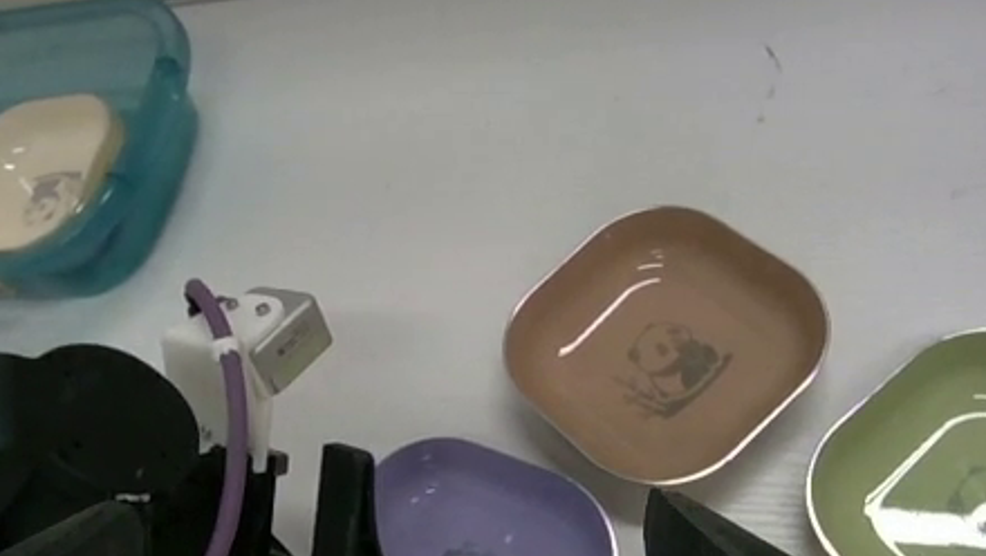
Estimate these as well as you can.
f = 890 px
Input: Hey, the place where the light green plate located at column 971, row 492 is: how would the purple plate located at column 498, row 548 have to move to get there, in the camera's left/right, up/down and forward/back?
Output: right by 209 mm; up by 35 mm; back by 64 mm
Input: For the brown plate located at column 673, row 335 to reach the location of the light green plate located at column 971, row 492, what distances along the camera's left/right, up/down and forward/back are needed?
Output: right by 112 mm; down by 77 mm; back by 84 mm
